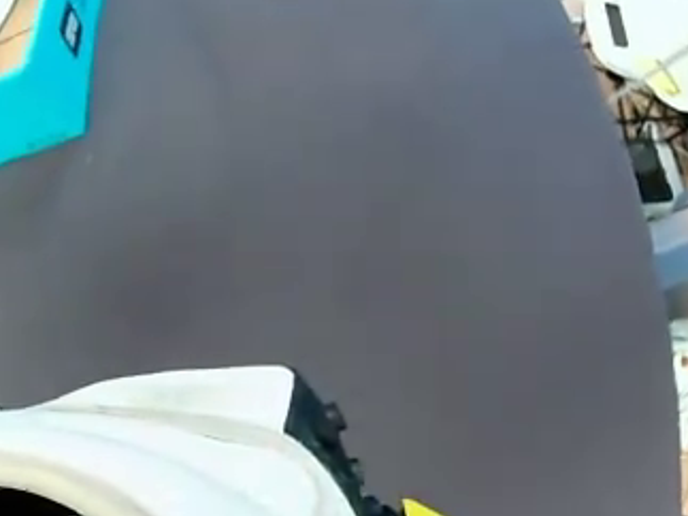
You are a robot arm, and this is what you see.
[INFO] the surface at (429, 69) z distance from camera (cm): 48.8
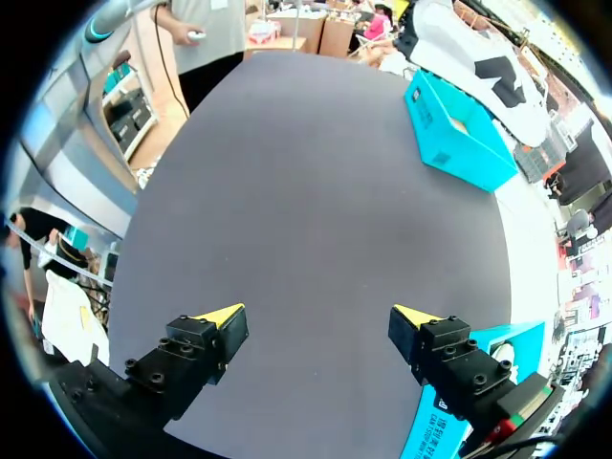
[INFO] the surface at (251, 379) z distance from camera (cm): 24.2
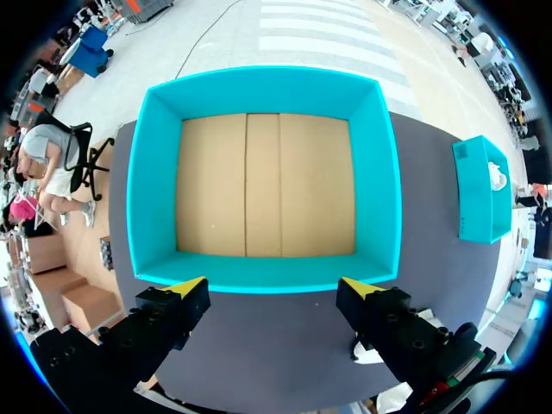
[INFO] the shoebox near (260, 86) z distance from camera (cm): 24.2
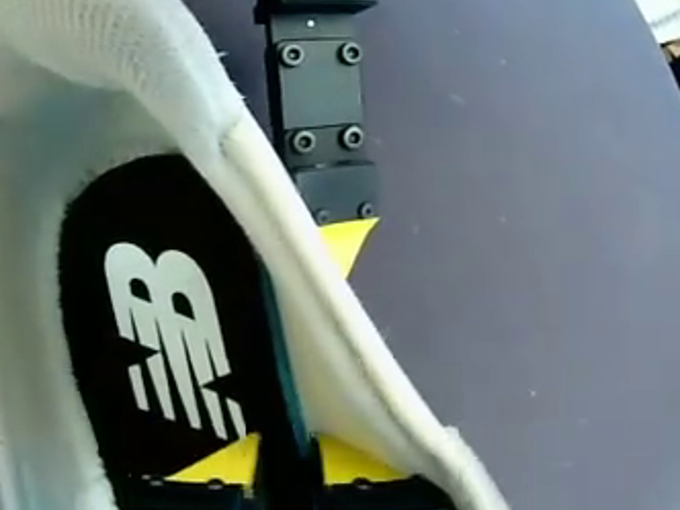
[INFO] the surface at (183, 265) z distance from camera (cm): 10.4
